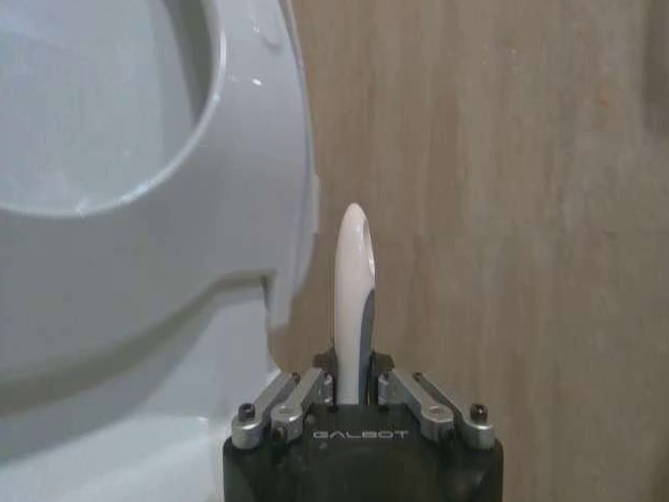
Could you tell me how far apart pixel [429, 212] and the toilet brush located at [354, 305] really are? (in inches) A rough figure will do. Tell me briefly. Answer: Around 15 in.
Could you tell me how far apart pixel [200, 277] and pixel [312, 387] really are? (in inches) A rough figure will do. Tell me briefly. Answer: Around 5 in.
Could you tell me how far apart pixel [314, 129] and pixel [629, 264] really are? (in inches) A rough figure will do. Tell me briefly. Answer: Around 20 in.
Could you tell me how far apart pixel [433, 217] and pixel [403, 116] really are? (in inches) A rough figure will do. Tell me briefly. Answer: Around 5 in.
Who's closer to the camera, the toilet brush located at [354, 305] or pixel [629, 264]? Tell me briefly. Answer: Closer: the toilet brush located at [354, 305]
What's the range from the camera to pixel [200, 277]? (in inches) A rough figure will do. Tell me briefly. Answer: Approximately 9 in.
Which is the more faraway one, pixel [433, 217] or pixel [314, 129]? Tell me briefly. Answer: pixel [314, 129]
Estimate the camera's range to pixel [312, 387]. (in inches) A rough figure will do. Tell me briefly. Answer: 5 in or so.
